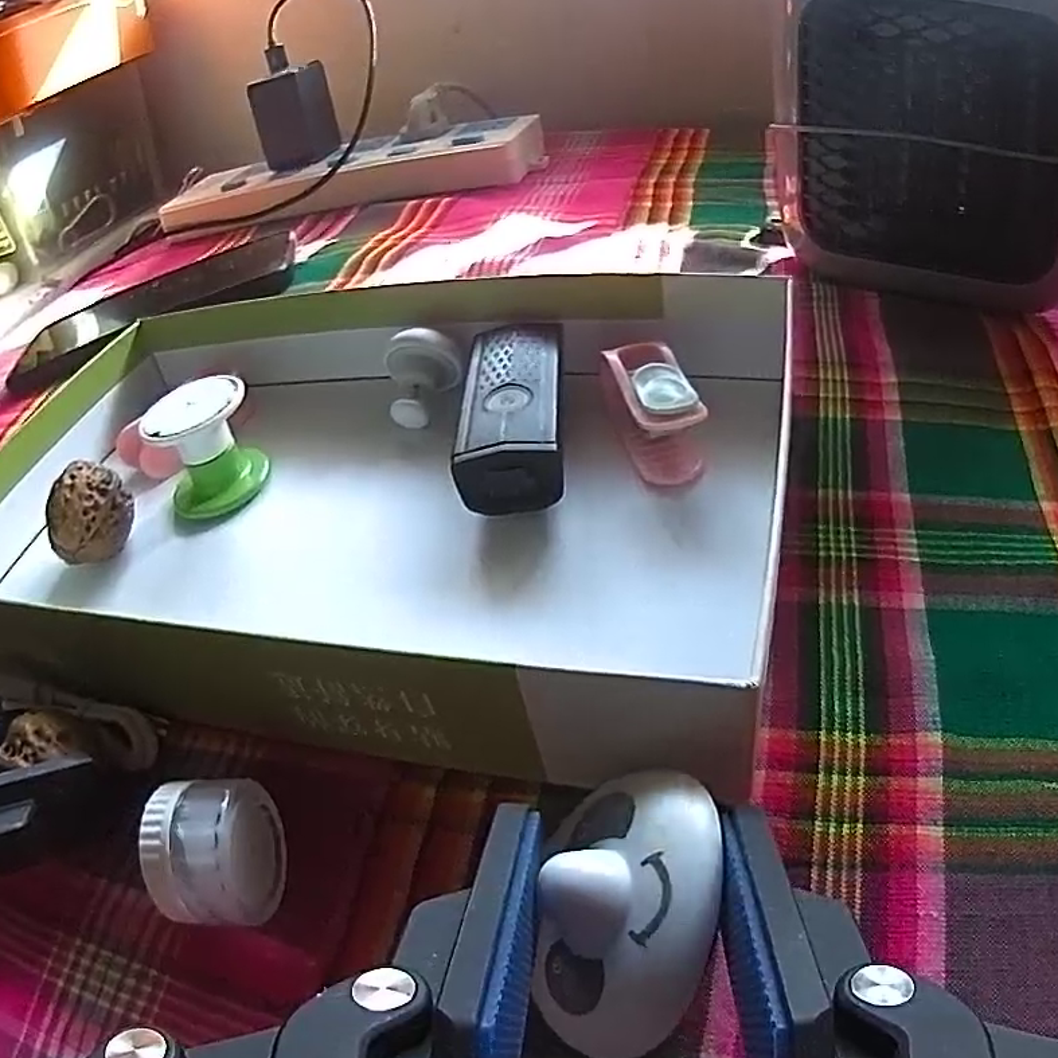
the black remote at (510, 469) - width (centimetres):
2.4
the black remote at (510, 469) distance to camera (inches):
7.5
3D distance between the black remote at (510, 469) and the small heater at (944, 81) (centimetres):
18.8
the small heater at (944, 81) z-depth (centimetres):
20.8
